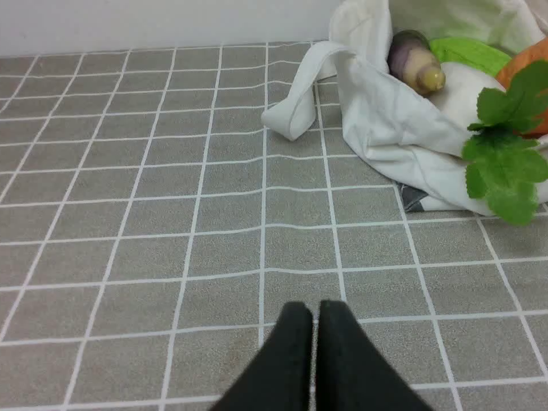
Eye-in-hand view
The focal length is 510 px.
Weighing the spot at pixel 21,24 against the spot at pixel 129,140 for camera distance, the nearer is the spot at pixel 129,140.
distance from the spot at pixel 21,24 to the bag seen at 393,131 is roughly 0.400 m
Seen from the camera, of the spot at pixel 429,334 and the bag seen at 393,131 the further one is the bag seen at 393,131.
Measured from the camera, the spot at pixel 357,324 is 0.100 m away.
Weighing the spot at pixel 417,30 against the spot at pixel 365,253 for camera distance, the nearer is the spot at pixel 365,253.
